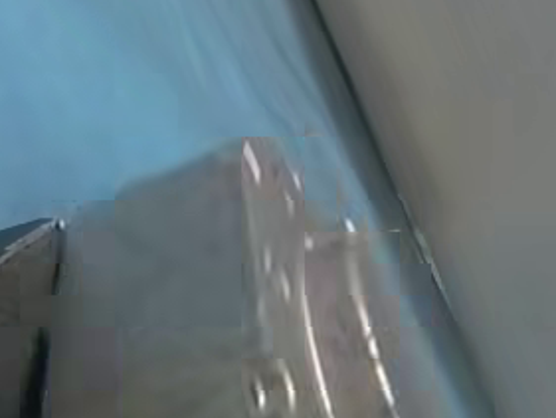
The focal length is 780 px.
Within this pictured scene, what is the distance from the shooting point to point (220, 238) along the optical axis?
0.334 feet

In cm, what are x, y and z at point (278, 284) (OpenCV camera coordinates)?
(0.0, 0.9, 9.9)

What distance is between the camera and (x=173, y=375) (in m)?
0.09

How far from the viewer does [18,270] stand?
90mm

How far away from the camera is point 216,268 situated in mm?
98

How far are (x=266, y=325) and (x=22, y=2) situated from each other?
132mm

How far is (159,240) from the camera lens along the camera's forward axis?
0.341 ft

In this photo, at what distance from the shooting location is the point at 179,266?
9.9 centimetres

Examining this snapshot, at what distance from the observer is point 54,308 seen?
0.10 m

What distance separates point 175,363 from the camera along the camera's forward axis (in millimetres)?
89

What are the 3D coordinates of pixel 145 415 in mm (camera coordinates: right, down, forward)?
(-15, 23, 88)

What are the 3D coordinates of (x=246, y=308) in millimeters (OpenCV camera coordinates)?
(-4, 12, 92)

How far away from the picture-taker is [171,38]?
0.29 m
